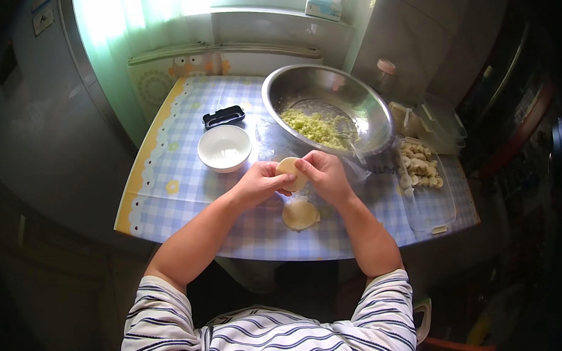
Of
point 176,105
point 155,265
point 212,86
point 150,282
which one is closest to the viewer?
point 150,282

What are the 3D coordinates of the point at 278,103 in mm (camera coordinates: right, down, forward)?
(-6, -205, 516)

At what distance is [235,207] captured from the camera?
308 mm

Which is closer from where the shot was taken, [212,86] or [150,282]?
[150,282]

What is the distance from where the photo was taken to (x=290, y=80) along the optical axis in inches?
19.69

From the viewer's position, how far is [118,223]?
302mm

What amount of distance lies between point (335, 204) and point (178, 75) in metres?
0.68

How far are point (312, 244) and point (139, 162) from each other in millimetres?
448

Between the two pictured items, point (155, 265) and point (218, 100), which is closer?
point (155, 265)

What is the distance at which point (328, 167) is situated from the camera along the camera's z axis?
1.058 feet

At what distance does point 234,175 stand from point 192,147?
0.445 ft

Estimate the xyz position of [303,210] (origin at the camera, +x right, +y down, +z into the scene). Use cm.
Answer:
(4.6, 7.1, 38.1)

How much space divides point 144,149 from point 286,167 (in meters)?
0.37

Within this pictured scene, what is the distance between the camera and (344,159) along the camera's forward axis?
0.35m

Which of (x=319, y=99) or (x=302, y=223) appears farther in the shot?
(x=319, y=99)

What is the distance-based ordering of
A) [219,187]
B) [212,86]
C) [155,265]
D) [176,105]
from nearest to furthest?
1. [155,265]
2. [219,187]
3. [176,105]
4. [212,86]

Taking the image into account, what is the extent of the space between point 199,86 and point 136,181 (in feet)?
1.25

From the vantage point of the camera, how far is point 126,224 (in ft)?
1.00

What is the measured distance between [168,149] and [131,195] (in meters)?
0.15

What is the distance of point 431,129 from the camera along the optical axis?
51.5 centimetres

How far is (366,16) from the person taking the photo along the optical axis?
1.345 feet

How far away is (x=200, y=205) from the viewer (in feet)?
1.20

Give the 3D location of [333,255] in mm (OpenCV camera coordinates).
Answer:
(107, 164, 355)
